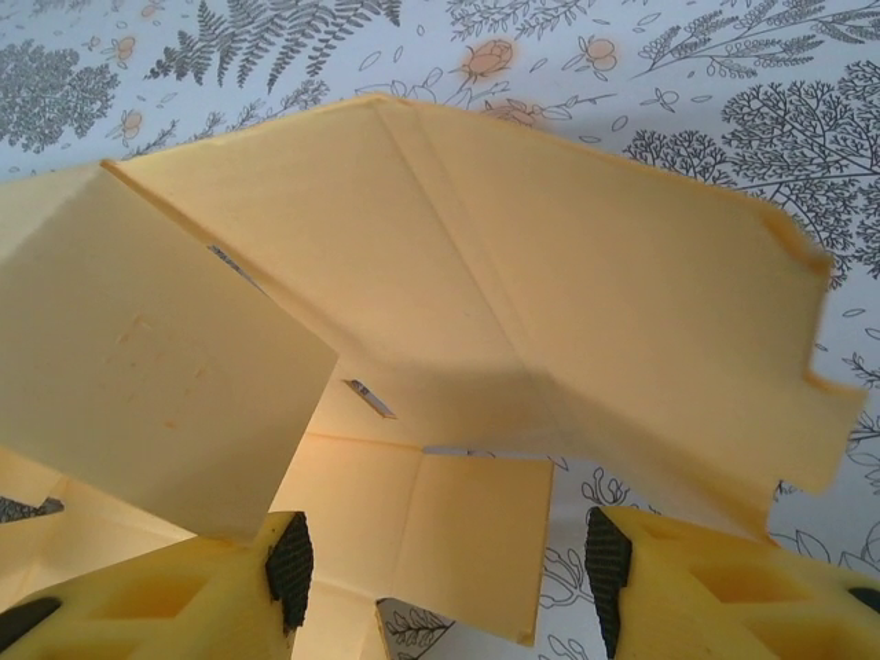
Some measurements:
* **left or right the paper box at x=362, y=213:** left
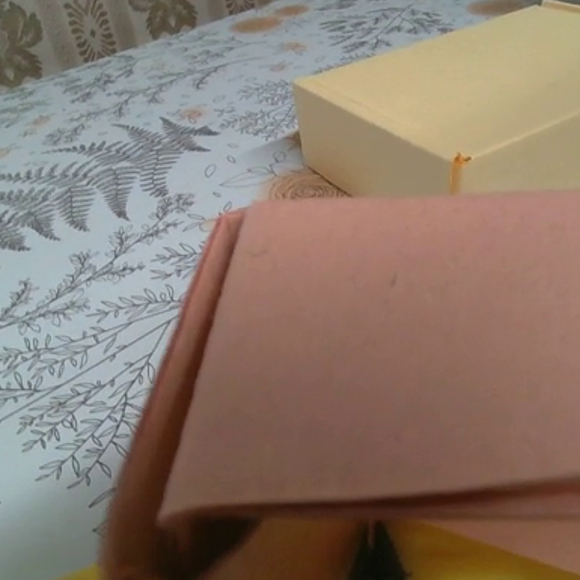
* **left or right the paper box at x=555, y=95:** right
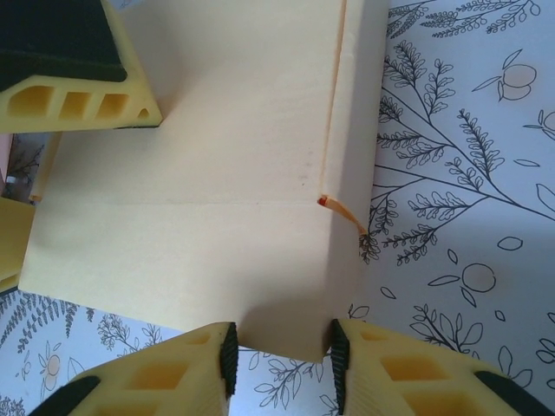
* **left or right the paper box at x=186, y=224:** left
